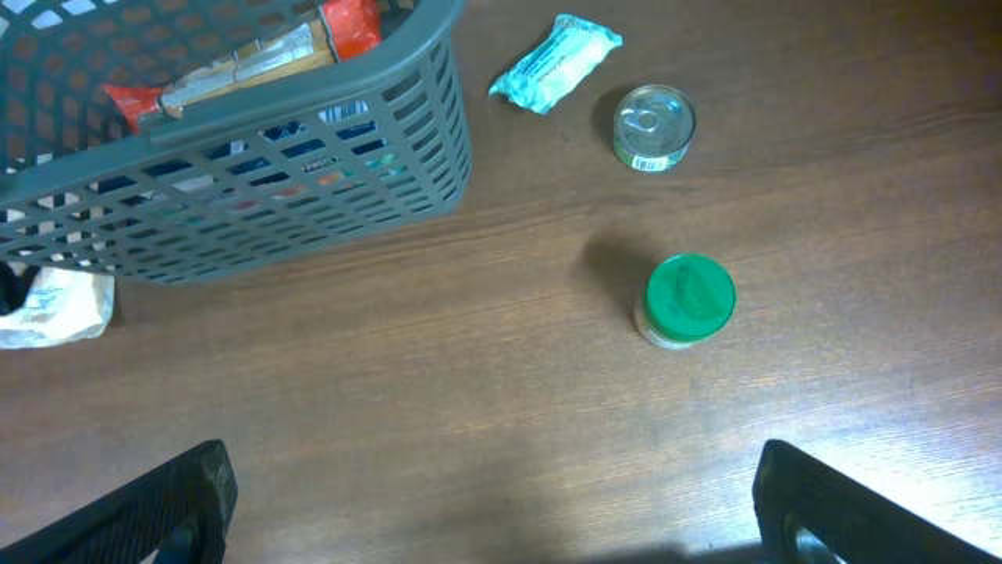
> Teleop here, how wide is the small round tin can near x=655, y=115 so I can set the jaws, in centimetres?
7.2
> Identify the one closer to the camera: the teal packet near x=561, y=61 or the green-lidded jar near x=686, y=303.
green-lidded jar
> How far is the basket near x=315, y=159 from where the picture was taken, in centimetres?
31.4
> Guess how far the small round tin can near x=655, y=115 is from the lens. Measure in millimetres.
477
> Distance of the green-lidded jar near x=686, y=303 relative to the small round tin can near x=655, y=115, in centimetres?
19.6
